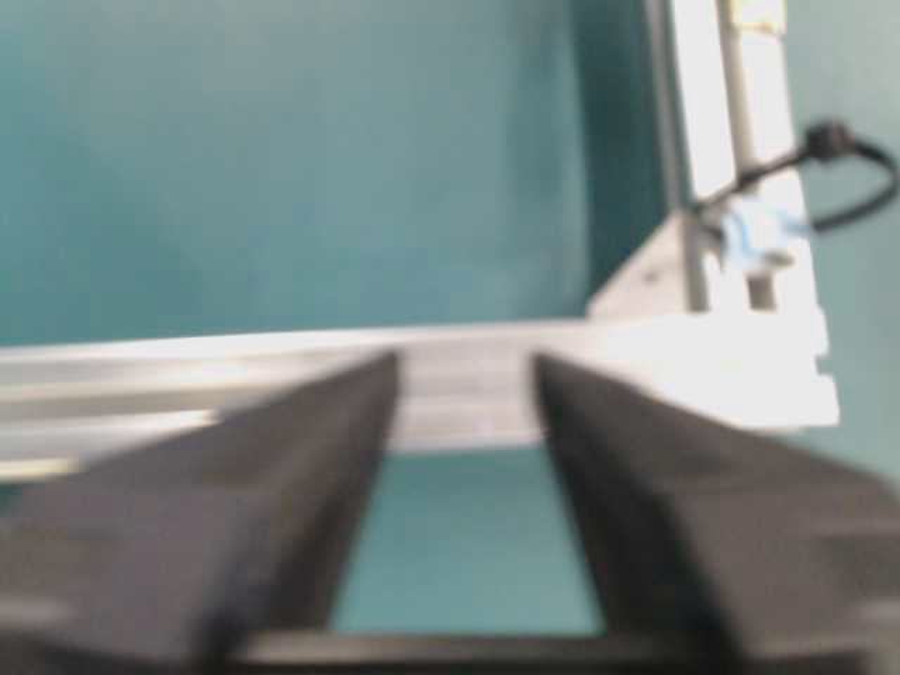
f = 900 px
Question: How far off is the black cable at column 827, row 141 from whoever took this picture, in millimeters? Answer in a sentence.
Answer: It's 163 mm away.

